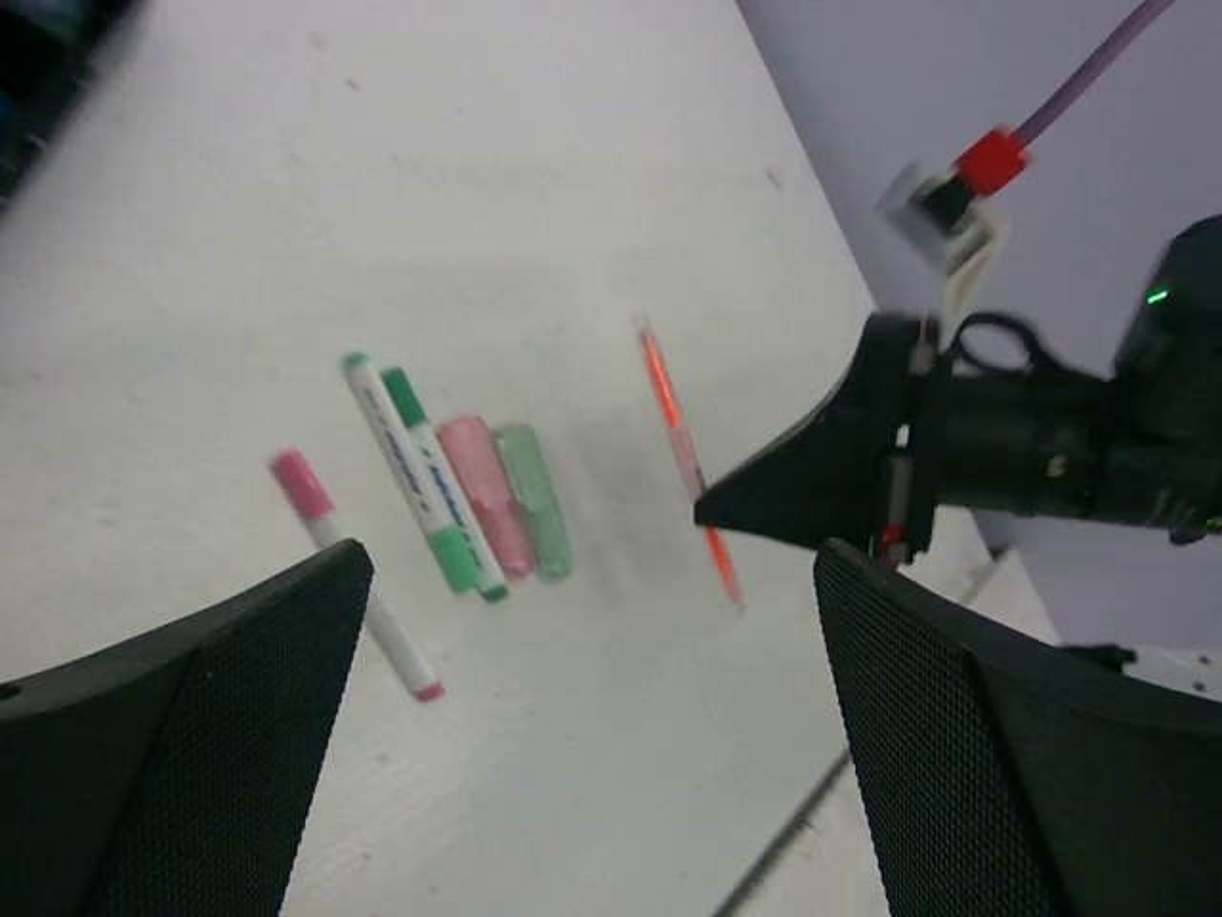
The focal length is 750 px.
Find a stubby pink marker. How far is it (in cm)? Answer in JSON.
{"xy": [468, 447], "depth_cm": 37.3}
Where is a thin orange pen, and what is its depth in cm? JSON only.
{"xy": [680, 440], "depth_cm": 50.1}
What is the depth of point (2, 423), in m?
0.257
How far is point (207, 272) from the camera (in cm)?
32.4
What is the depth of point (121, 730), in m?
0.075
